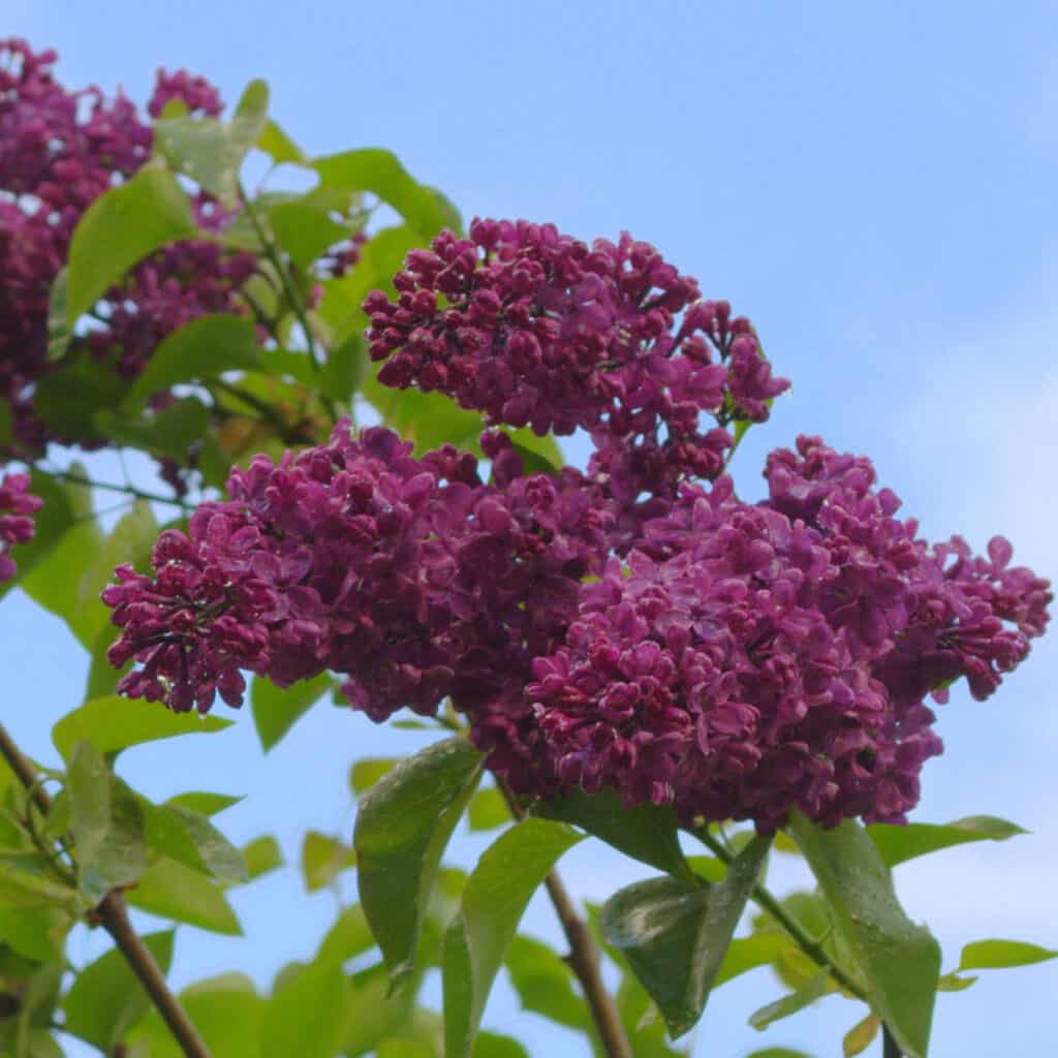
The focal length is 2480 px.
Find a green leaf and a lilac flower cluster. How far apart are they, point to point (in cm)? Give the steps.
Green leaf: pixel (409, 842), depth: about 61.6 cm
Lilac flower cluster: pixel (592, 558), depth: about 59.8 cm
Difference in the image plane: about 8.4 cm
Depth difference = 61.6 - 59.8 = 1.8 cm
Straight-line distance = sqrt(difference in the image plane^2 + depth difference^2) = sqrt(8.4^2 + 1.8^2) = 8.6 cm
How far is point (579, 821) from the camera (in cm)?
60.4
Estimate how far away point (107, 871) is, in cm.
68.3
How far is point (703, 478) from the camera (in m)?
0.628
